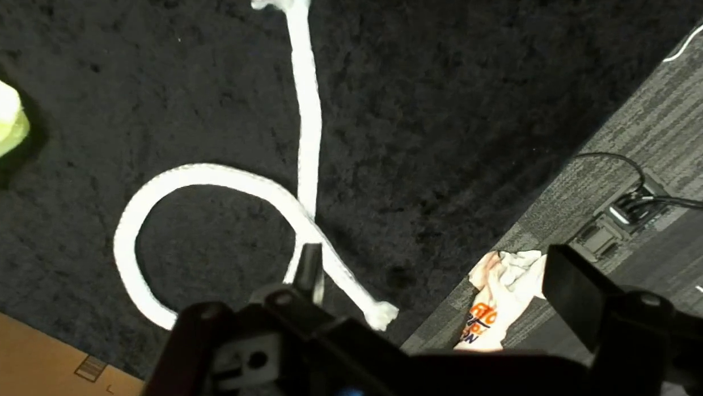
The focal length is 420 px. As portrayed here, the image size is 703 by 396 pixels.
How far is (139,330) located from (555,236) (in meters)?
1.360

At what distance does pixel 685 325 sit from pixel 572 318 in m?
0.032

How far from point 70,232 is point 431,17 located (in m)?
0.304

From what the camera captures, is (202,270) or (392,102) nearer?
(392,102)

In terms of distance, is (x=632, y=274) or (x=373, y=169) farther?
(x=632, y=274)

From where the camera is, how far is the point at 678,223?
133.5 cm

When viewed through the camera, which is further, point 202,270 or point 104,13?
point 202,270

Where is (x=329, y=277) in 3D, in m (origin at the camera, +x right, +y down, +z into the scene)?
(-0.017, 0.062, 0.320)

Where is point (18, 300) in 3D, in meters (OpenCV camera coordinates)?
(-0.279, 0.086, 0.352)

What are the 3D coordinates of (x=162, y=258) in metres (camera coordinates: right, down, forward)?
(-0.146, 0.047, 0.324)

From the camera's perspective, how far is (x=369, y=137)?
27.5 centimetres

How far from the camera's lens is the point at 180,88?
0.896 ft

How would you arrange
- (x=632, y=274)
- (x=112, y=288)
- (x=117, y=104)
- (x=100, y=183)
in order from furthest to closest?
(x=632, y=274) > (x=112, y=288) > (x=100, y=183) > (x=117, y=104)

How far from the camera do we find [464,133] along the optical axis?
0.883 feet

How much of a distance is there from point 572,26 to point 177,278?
32.5cm

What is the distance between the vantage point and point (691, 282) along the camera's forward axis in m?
1.419

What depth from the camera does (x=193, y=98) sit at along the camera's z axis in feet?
0.902

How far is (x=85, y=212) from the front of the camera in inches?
12.36

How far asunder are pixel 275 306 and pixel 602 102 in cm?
24.5

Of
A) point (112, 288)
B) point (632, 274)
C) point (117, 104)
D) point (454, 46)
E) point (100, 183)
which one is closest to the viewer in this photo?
point (454, 46)

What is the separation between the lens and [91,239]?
0.323 m

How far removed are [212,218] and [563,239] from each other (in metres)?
1.372

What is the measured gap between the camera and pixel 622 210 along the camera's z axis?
1333 mm
